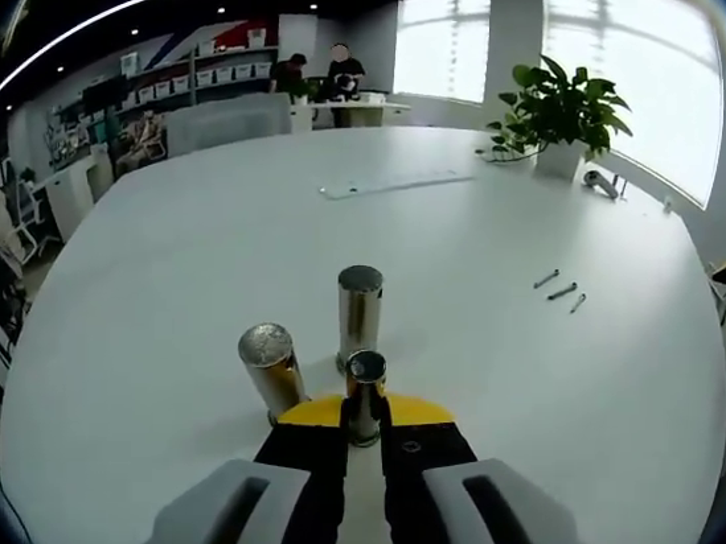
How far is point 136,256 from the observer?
24.0cm

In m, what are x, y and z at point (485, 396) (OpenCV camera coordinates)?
(0.072, 0.072, 0.141)

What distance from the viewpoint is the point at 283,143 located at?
2.229 feet

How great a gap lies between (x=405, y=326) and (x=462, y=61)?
136.42 inches

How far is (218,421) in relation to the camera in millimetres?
121

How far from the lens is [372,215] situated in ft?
1.041

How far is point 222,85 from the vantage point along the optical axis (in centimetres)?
345.3

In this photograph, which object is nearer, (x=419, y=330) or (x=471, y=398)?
(x=471, y=398)

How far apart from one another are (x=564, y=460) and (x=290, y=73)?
363.4 cm

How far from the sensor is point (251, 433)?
11.9 centimetres

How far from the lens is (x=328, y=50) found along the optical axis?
12.930 ft

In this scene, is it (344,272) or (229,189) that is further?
(229,189)

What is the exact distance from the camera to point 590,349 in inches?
6.40

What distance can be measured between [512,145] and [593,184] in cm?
34.7

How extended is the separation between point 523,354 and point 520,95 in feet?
2.351

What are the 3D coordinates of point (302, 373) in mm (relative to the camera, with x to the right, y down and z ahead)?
(-35, 58, 153)

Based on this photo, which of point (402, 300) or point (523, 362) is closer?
point (523, 362)

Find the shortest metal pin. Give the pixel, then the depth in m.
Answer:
(366, 378), 0.088 m
